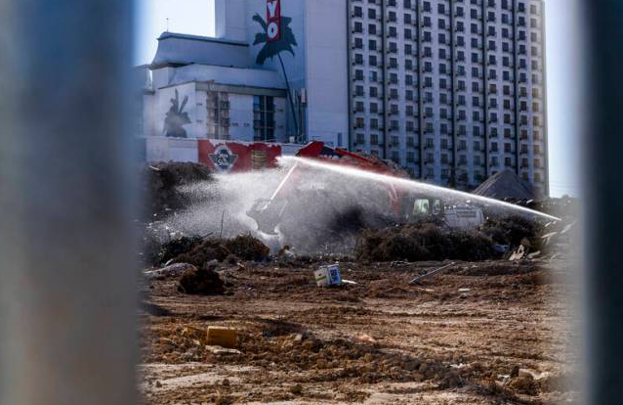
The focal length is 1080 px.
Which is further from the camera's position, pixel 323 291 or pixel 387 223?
pixel 387 223

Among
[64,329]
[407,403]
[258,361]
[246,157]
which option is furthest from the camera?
[246,157]

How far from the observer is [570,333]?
1159 mm

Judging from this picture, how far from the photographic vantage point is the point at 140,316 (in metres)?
1.07

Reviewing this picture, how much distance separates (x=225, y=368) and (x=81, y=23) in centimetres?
1130

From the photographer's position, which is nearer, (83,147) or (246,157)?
(83,147)

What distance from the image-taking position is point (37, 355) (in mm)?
974

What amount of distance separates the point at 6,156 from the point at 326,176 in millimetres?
44512

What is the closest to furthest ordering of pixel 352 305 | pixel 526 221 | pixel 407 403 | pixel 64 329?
pixel 64 329
pixel 407 403
pixel 352 305
pixel 526 221

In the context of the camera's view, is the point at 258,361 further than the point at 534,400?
Yes

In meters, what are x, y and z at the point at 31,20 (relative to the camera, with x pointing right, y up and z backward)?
(-0.26, 0.17, -1.00)

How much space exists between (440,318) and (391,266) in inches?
550

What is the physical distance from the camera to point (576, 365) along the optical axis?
1.15 meters

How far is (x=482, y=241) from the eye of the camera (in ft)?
129

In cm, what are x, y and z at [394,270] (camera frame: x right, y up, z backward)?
(251, -205, -3259)

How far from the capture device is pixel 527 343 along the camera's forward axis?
15.2m

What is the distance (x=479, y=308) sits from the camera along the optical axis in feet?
70.9

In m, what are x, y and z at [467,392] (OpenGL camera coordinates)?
(1.43, -1.74, -9.95)

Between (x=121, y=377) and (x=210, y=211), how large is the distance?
4897cm

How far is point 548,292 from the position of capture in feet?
77.6

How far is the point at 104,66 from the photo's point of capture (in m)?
1.01

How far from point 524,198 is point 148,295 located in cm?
5048

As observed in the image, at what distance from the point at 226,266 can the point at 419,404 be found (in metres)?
25.5
